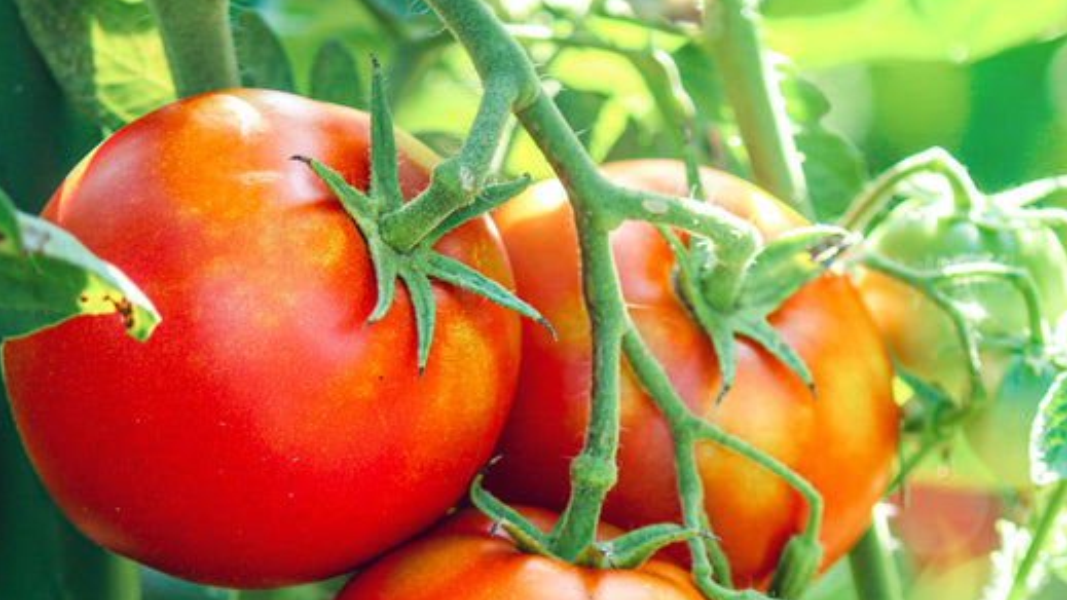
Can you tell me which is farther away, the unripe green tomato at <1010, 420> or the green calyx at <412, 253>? unripe green tomato
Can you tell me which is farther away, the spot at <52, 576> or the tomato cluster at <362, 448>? spot at <52, 576>
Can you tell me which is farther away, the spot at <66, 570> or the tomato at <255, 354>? spot at <66, 570>
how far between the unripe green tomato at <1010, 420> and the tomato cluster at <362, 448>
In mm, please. 124
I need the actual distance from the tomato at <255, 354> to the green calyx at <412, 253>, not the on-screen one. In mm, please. 27
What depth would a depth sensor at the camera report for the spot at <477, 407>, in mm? 356
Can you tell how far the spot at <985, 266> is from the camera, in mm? 401
